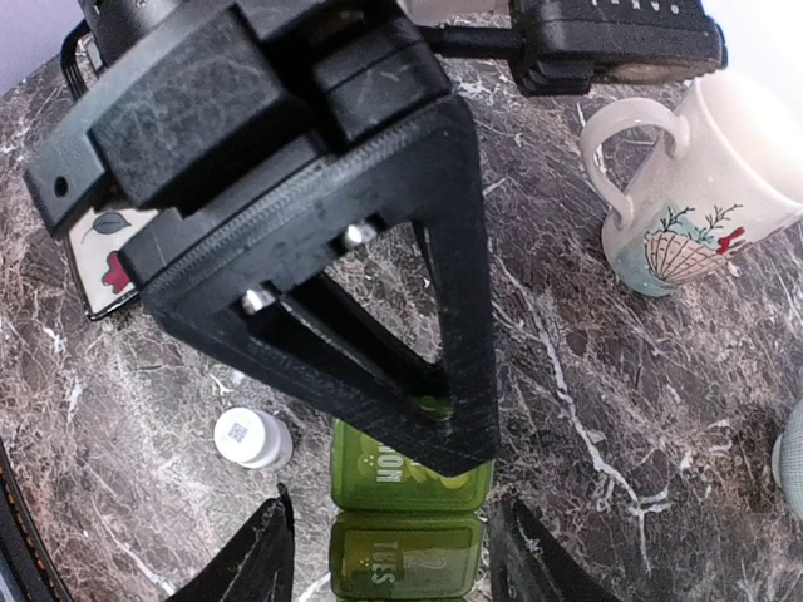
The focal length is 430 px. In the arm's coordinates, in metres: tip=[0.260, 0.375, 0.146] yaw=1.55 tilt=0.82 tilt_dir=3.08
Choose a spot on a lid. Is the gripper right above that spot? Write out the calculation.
Lid: at (374, 477)
Spot straight below the gripper: (390, 516)
Gap right in the image: about -0.004 m
Gap up in the image: about 0.010 m
Image right, in the arm's axes = (cos(yaw), sin(yaw)) = (cos(1.55), sin(1.55)) = (0.021, 1.000)
Image up, in the arm's axes = (-sin(yaw), cos(yaw)) = (-1.000, 0.021)
Move = gap right * image right + gap up * image up = -0.004 * (0.021, 1.000) + 0.010 * (-1.000, 0.021) = (-0.010, -0.004) m
Target = tip + move = (0.260, 0.375) + (-0.010, -0.004) = (0.250, 0.371) m
Length of the move = sqrt((-0.010)^2 + (-0.004)^2) = 0.011 m
Lined up (within 0.02 m)? 0.011 < 0.02, so yes
